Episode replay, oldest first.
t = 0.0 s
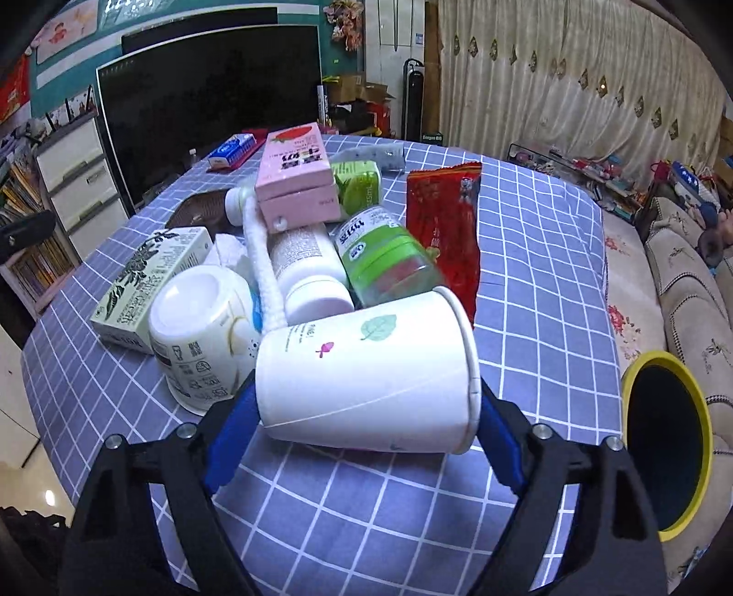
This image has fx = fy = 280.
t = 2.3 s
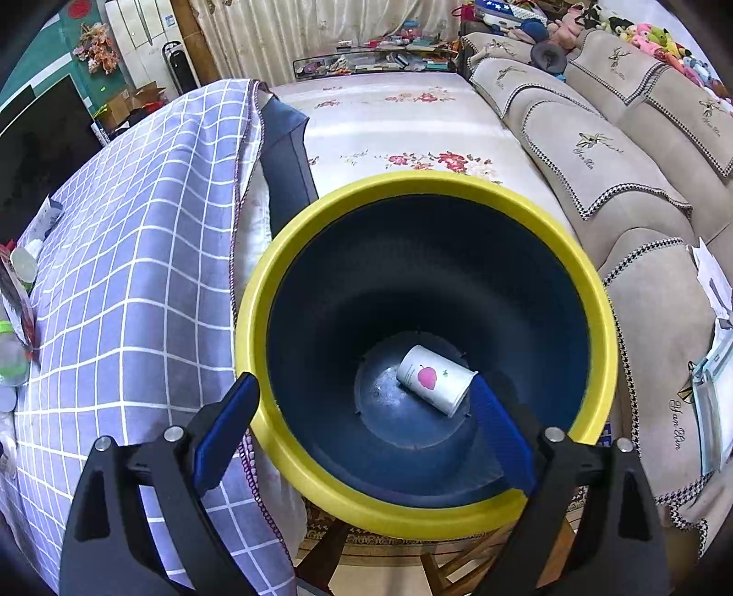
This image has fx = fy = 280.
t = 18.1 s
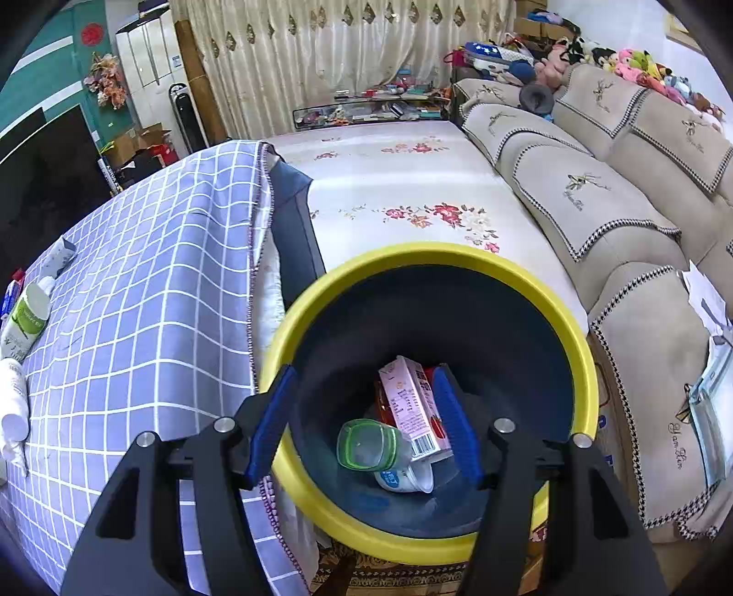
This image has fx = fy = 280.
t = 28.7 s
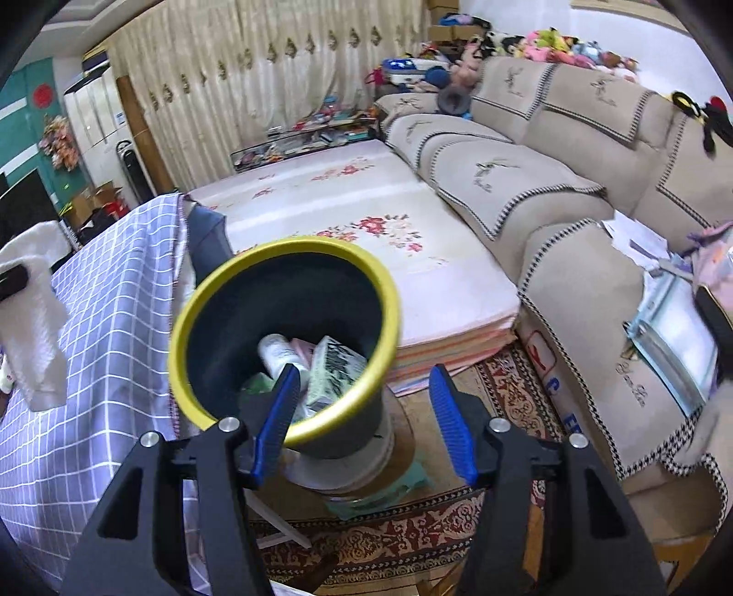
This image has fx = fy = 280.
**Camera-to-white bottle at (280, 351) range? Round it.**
Around 35 cm

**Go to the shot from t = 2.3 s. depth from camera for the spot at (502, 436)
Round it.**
Around 8 cm

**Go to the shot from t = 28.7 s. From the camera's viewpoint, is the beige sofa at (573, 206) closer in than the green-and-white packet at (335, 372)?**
No

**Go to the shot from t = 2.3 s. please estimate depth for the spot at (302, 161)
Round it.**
Around 41 cm

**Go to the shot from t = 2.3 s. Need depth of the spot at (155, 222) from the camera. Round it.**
Around 14 cm

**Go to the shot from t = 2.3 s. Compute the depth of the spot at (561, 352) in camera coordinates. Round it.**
Around 16 cm

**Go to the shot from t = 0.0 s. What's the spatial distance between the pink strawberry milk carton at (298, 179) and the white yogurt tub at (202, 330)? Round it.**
Around 10 cm

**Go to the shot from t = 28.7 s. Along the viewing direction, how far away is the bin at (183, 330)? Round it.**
Around 25 cm

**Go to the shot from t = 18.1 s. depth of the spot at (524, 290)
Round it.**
Around 20 cm

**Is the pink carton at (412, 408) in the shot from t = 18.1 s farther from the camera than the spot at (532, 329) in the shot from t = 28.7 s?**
No

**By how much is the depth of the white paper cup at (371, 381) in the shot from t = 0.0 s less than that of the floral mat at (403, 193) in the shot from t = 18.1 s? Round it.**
105 cm

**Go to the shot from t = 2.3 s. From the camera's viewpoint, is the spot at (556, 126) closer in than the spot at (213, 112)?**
No

